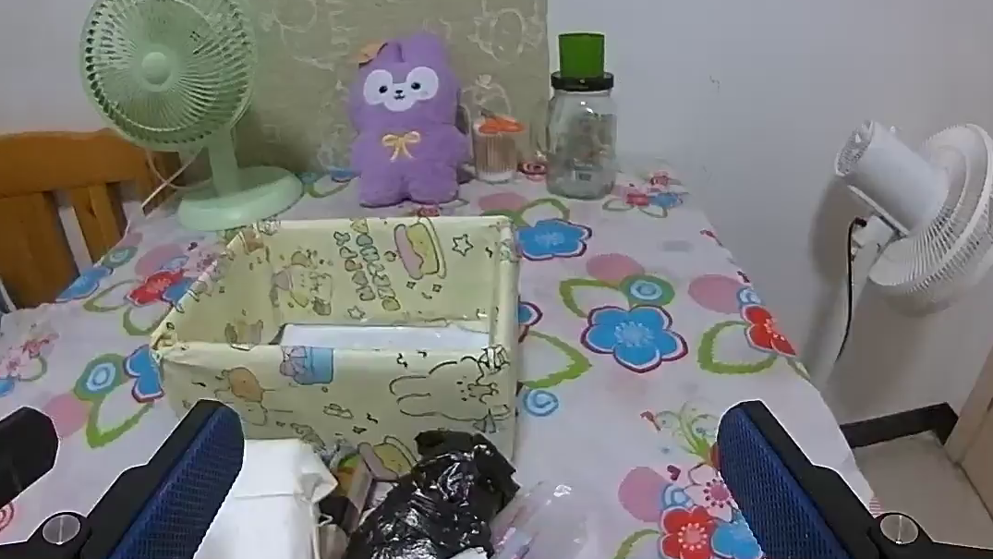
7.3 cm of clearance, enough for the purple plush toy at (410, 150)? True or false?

false

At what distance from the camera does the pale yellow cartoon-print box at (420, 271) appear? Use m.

0.41 m or so.

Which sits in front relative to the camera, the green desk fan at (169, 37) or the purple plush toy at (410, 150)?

Should be the green desk fan.

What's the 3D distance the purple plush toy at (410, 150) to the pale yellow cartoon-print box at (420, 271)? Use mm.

Best guess: 275 mm.

